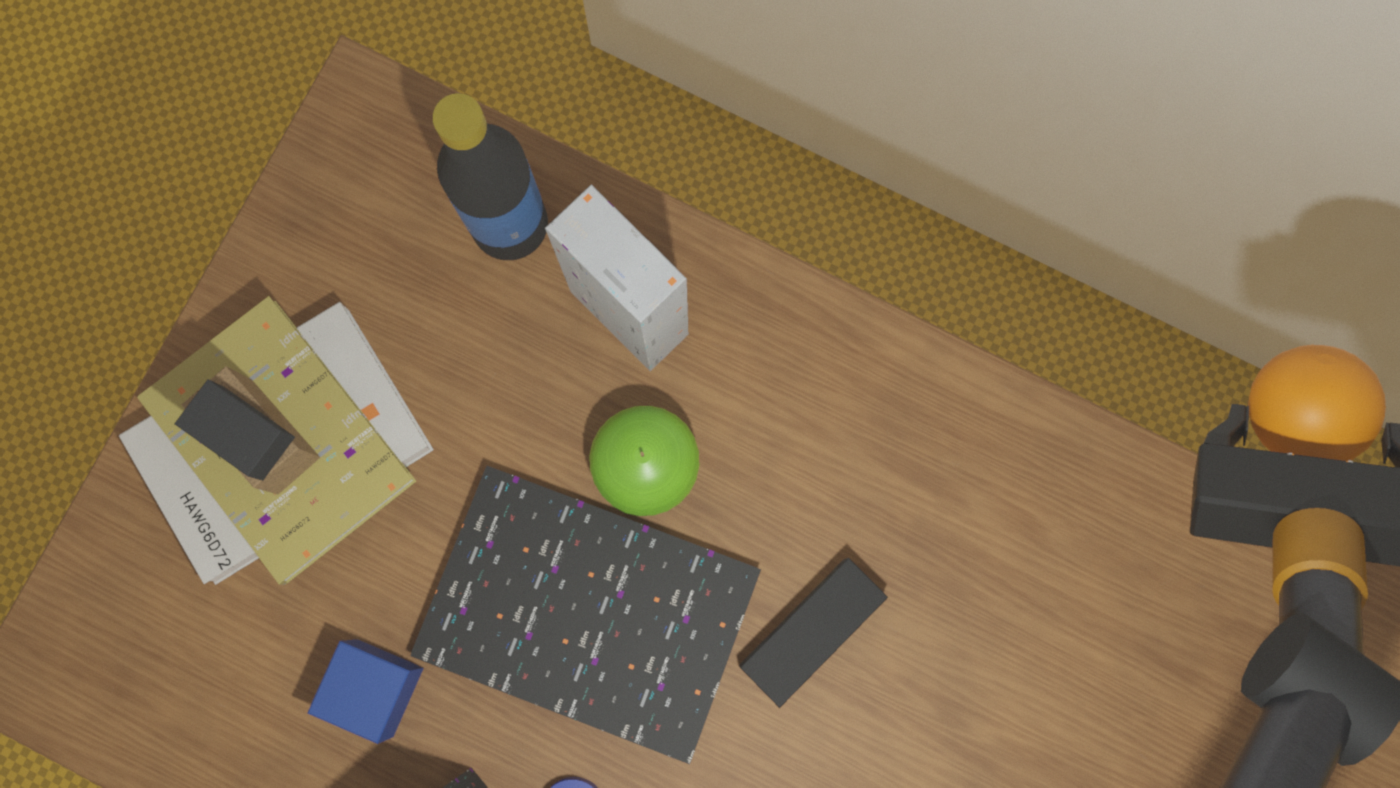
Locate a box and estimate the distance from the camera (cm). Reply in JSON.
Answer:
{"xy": [621, 277], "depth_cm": 87.0}

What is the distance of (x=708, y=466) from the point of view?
1034 mm

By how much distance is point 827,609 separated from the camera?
3.217 feet

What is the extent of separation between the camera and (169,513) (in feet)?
3.291

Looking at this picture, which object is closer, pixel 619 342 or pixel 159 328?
pixel 619 342

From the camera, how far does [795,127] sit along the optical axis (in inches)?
69.63

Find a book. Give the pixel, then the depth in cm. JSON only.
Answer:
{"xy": [587, 614], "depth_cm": 99.8}

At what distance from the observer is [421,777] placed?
0.999 meters

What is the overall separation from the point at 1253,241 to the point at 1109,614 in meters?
0.600

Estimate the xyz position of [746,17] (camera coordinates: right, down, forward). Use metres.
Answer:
(0.051, -0.415, 1.525)

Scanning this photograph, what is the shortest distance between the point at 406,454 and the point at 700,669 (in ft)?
0.869

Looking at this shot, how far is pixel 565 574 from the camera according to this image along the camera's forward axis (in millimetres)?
1002

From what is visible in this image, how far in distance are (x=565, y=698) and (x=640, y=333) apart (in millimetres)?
276

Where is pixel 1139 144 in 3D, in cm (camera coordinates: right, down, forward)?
(43.3, -24.6, 136.1)

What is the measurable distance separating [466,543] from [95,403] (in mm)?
978

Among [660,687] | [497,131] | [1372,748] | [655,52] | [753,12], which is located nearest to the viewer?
[1372,748]

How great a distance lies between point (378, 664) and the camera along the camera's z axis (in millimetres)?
959

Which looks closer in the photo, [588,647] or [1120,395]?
[588,647]

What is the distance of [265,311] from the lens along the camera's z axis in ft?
3.312
